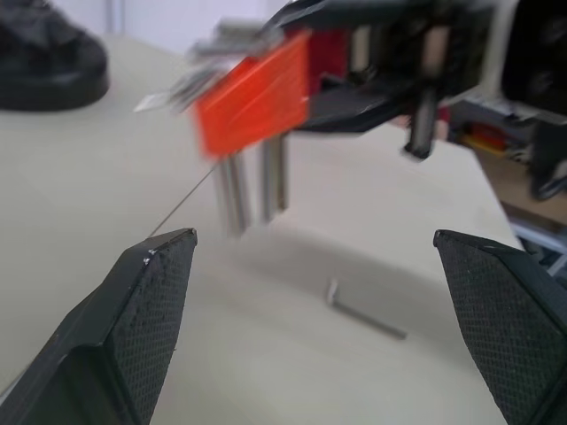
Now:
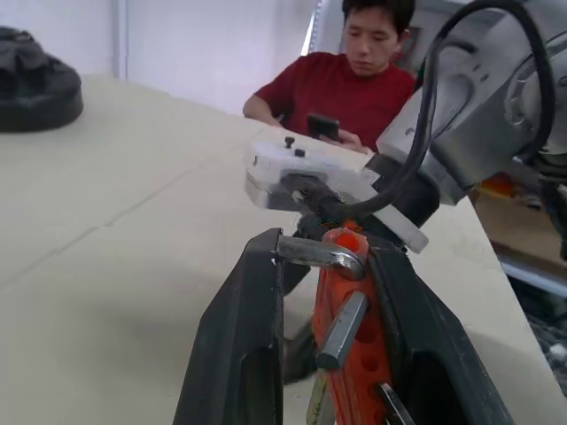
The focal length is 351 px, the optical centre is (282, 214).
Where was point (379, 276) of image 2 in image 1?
on the gripper
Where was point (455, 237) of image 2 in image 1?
[474, 208]
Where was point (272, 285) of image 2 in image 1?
on the gripper
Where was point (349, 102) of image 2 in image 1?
hidden
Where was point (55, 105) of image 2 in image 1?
[88, 82]
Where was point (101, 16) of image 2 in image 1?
out of view
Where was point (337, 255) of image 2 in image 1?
moved
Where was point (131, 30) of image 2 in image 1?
out of view
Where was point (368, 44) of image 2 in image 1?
out of view
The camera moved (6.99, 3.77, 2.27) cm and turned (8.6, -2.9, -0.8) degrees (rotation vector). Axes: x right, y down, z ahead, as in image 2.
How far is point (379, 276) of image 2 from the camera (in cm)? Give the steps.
Match in image 1: it moves with the camera, so can't triangulate
Depth by eye ≈ 7.3 cm
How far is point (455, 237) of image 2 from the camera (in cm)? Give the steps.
Match in image 1: (474, 208)
Lens distortion: small
With the camera's turn undone = (474, 208) rotated by (-8.6, 2.9, 0.8) degrees = (499, 265)
Shift in x = 499 − 455 = 44 px
Pixels from centre = 499 − 282 = 217 px
Depth = (focal length × move right − pixels from centre × move ahead) / shift = (351 × 6.99 − 217 × 2.27) / 44 = (2453.49 − 492.59) / 44 = 1960.9 / 44 = 44.6 cm
